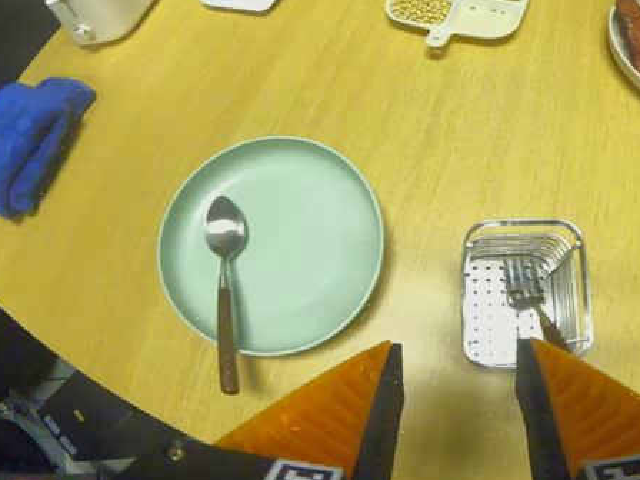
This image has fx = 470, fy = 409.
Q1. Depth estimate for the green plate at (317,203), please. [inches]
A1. The depth is 16.2 inches.

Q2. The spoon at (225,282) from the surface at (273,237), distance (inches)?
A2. Estimated: 2.5 inches.

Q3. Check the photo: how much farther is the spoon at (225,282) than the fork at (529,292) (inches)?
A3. Estimated 2.7 inches.

